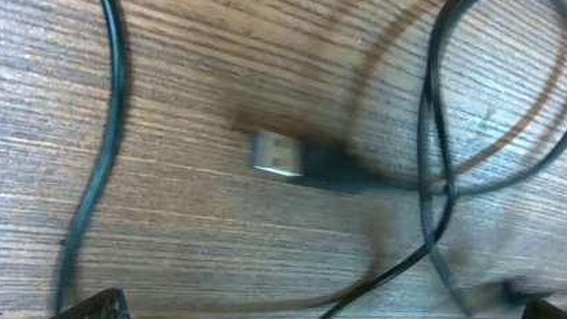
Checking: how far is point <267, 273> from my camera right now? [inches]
6.1 inches

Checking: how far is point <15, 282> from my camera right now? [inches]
5.0 inches

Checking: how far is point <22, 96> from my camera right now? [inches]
4.4 inches

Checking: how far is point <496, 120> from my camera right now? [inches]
6.5 inches

